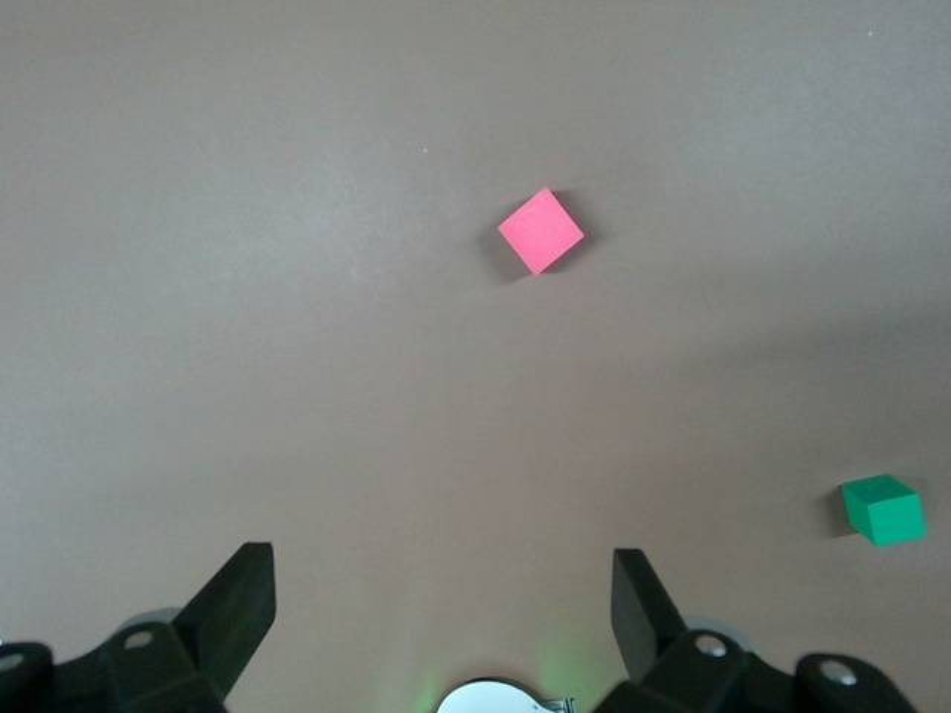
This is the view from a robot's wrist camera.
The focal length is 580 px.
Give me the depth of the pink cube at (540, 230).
54.9 cm
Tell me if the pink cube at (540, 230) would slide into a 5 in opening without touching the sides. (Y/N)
Y
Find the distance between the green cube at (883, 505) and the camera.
57.9 cm
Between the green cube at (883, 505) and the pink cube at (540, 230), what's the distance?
44.5 cm
